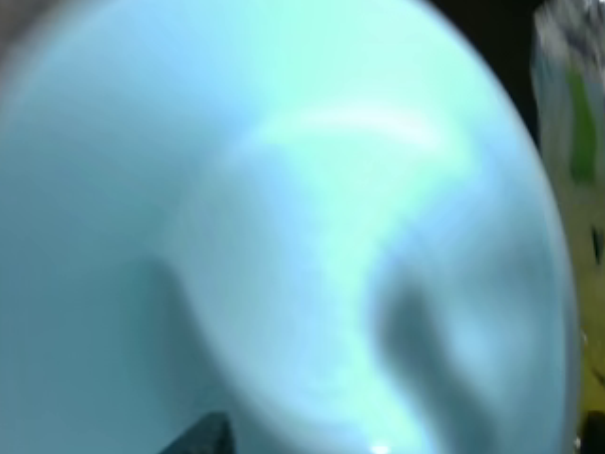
Given point (118, 273) and point (138, 10), return the one farther from the camera.
Farther: point (118, 273)
Estimate the camera's range to point (25, 441). [mm] No need to be exact.
Somewhere near 121 millimetres.
Along the viewing direction, how far away is point (4, 422) (mm)? No need to be exact.
Looks like 121 millimetres.
How much distance lies between point (428, 197) and point (25, 441), point to point (mm)? No need to be exact.
Somewhere around 87 millimetres.
